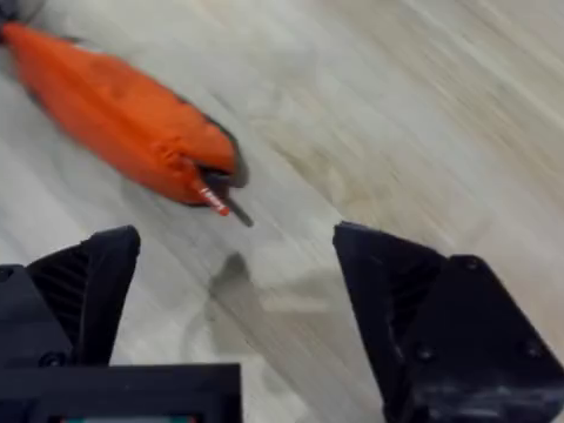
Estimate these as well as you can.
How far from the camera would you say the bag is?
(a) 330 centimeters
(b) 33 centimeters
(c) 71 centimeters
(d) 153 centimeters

b

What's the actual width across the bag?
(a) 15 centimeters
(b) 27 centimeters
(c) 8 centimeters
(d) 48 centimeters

c

